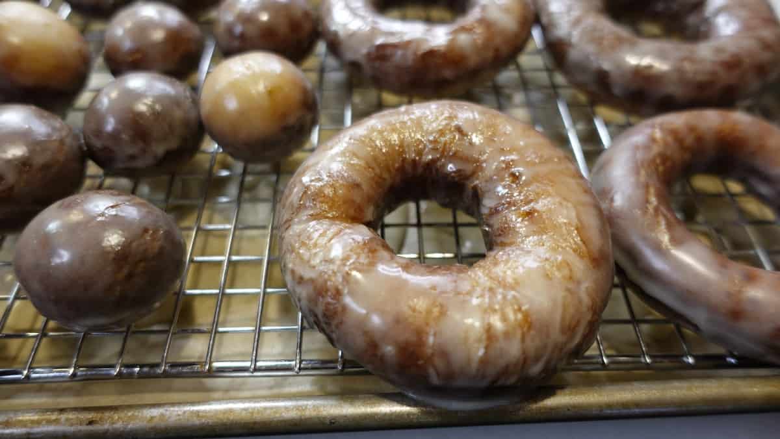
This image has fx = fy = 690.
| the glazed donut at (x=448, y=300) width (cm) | 10 |
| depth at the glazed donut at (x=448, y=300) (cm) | 19 |
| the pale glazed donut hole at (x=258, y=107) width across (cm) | 4 |
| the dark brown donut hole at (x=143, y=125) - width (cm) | 4 |
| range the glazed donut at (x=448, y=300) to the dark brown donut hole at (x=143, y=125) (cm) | 12 |
